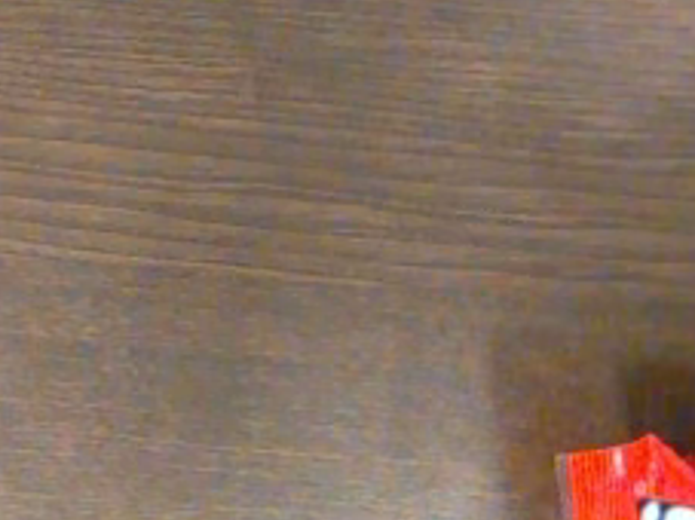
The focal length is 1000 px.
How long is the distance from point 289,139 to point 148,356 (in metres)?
0.077

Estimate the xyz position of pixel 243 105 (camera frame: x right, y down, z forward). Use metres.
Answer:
(-0.031, -0.045, 0.290)

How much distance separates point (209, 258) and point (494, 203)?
0.084 metres

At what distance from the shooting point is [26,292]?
28.7 centimetres

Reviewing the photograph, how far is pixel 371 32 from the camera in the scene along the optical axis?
29.3 centimetres

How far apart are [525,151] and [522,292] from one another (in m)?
0.041

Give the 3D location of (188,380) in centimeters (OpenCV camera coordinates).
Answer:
(-4.8, 3.6, 29.6)

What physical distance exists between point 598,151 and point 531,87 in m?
0.027

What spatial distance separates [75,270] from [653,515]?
17.2 centimetres

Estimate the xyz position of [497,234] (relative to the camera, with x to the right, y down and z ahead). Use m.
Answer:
(0.041, -0.008, 0.303)

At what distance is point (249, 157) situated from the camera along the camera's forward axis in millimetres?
292

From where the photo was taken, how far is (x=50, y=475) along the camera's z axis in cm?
29.4

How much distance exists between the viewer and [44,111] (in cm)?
28.2

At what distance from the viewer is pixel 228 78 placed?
0.946ft

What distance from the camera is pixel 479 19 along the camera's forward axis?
0.296 meters

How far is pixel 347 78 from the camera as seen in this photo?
0.961ft

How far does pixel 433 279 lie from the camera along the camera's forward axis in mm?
302

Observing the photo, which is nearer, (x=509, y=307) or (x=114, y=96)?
(x=114, y=96)

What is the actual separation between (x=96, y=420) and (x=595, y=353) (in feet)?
0.488
